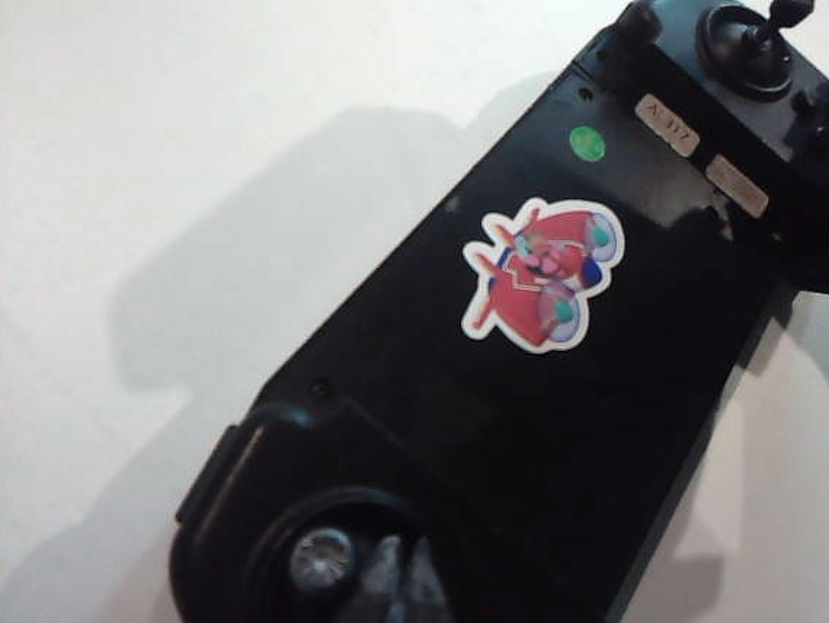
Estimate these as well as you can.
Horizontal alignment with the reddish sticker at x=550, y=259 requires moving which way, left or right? Right.
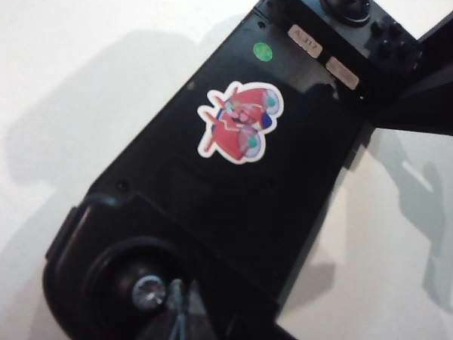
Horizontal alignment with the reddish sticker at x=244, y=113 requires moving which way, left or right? Right.
